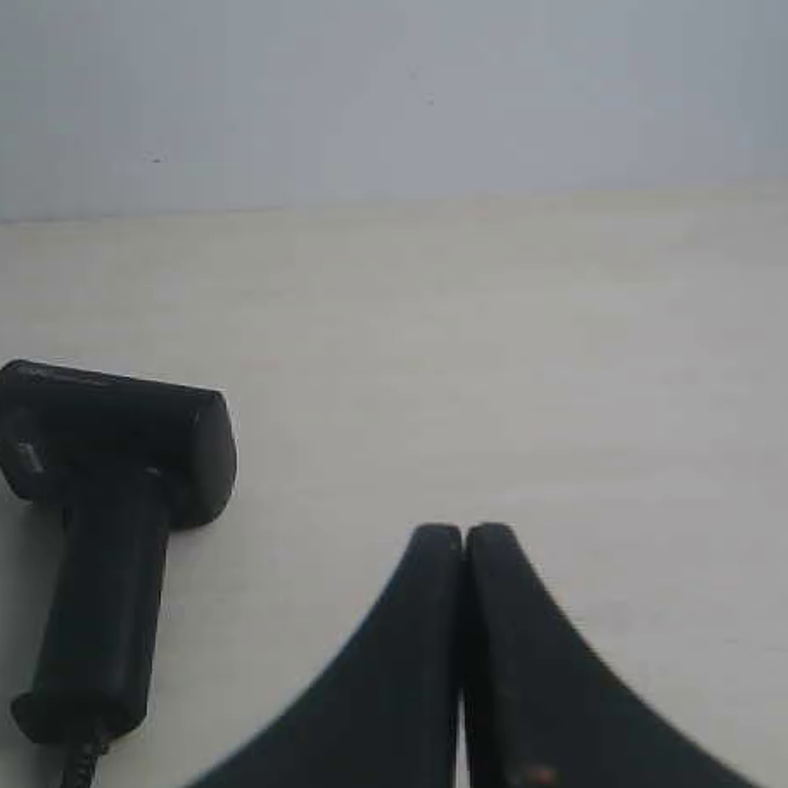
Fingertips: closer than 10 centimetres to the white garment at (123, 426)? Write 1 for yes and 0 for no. can't see any white garment
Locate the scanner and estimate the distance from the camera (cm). (102, 521), 32.6 centimetres
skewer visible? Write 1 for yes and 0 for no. 0
